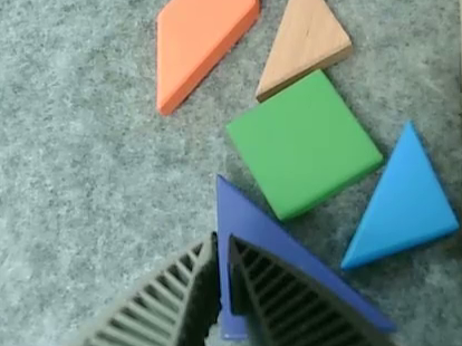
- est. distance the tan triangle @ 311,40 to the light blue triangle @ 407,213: 62 millimetres
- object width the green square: 34 millimetres
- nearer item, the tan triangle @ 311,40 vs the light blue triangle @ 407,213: The light blue triangle
